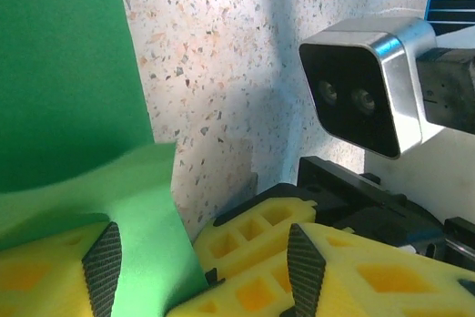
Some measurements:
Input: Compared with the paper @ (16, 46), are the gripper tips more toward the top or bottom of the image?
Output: bottom
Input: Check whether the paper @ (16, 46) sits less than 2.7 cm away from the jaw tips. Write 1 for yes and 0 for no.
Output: 0
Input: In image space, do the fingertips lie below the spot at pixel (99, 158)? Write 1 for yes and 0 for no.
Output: 1
